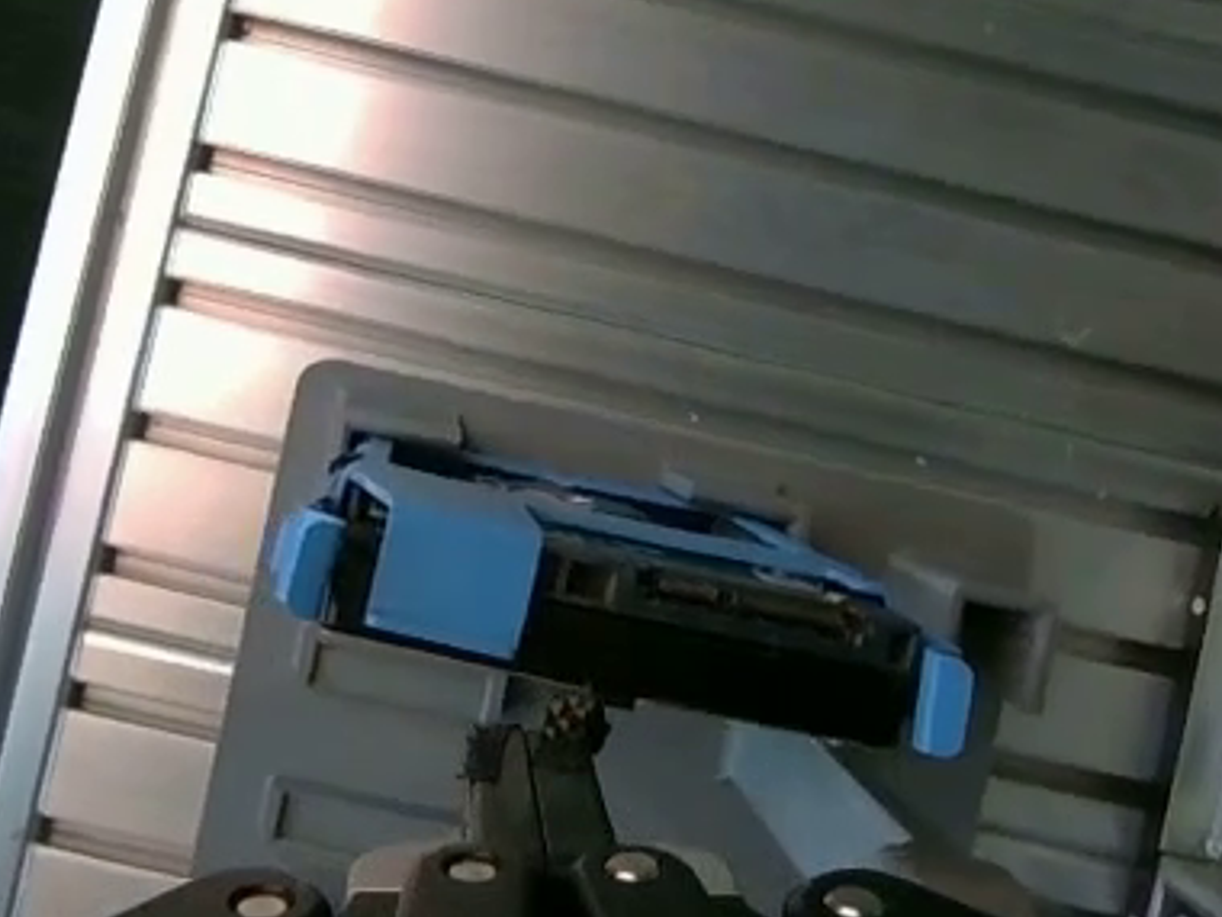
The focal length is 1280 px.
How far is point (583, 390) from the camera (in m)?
0.366
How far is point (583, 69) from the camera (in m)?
0.368
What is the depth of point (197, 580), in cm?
36.4
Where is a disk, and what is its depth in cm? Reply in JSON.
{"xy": [622, 580], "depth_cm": 21.4}
